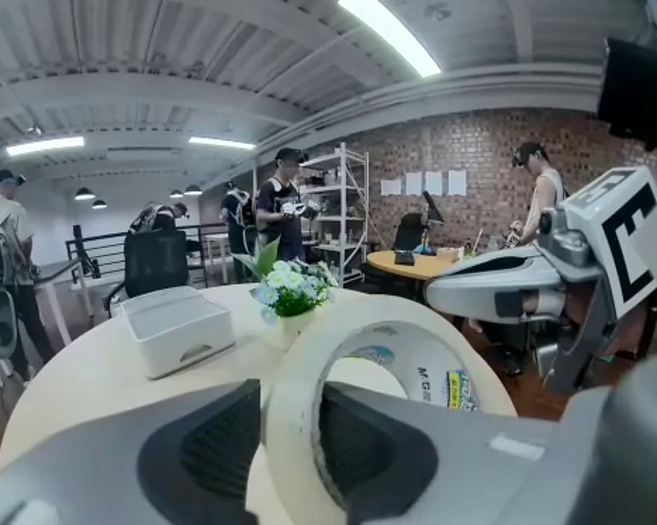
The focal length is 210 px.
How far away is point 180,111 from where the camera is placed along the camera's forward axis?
2.528 metres

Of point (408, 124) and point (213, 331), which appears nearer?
point (213, 331)

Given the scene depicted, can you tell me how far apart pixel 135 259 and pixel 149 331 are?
1.261 meters

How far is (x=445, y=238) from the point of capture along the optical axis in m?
2.559

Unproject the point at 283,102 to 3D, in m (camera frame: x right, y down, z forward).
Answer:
(-0.604, -2.604, 2.941)

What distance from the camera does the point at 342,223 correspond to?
2774 mm

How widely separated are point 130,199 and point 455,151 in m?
6.013

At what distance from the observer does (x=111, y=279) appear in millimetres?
2889

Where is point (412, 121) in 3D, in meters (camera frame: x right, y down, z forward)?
(1.178, -1.841, 2.559)

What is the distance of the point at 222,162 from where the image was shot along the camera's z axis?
15.709ft

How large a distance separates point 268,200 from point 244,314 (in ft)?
4.202

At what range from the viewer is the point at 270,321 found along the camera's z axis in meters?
0.353

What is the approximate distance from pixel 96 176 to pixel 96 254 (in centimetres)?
183.1

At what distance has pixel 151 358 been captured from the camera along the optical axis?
0.253 meters

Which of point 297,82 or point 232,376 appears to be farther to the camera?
point 297,82

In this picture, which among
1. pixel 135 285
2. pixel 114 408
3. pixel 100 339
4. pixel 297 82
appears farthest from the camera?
pixel 297 82

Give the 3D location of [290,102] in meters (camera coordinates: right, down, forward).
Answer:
(-0.497, -2.620, 2.984)

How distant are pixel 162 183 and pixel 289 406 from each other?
18.907ft

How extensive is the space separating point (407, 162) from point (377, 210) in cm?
76.1

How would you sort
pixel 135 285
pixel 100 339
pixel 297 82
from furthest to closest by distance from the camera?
pixel 297 82, pixel 135 285, pixel 100 339

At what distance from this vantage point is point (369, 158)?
3034mm

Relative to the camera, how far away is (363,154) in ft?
10.094

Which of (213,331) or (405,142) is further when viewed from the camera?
(405,142)
